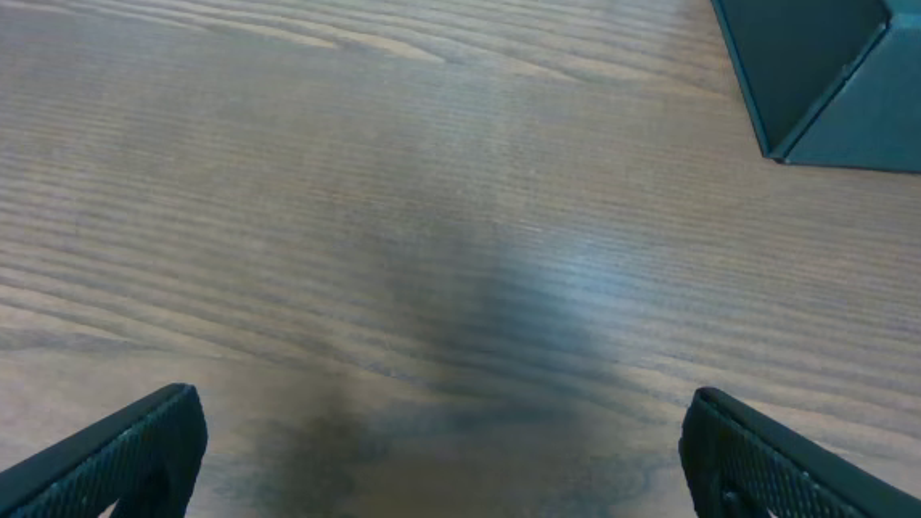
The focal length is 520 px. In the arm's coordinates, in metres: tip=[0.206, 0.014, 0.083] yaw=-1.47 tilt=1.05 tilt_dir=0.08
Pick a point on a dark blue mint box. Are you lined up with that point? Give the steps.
Dark blue mint box: pixel (830, 4)
Where the gripper would land, going straight down: (420, 489)
Error right in the image ≈ 0.172 m
Error up in the image ≈ 0.184 m
Image right, in the arm's axes = (cos(yaw), sin(yaw)) = (cos(-1.47), sin(-1.47)) = (0.101, -0.995)
Image up, in the arm's axes = (-sin(yaw), cos(yaw)) = (0.995, 0.101)
Move = error right · image right + error up · image up = 0.172 · (0.101, -0.995) + 0.184 · (0.995, 0.101) = (0.200, -0.153) m
Target = tip + move = (0.206, 0.014) + (0.200, -0.153) = (0.406, -0.139) m
Distance to move = √(0.200² + (-0.153)²) = 0.252 m
Lined up (within 0.02 m)? 0.252 ≥ 0.02, so no
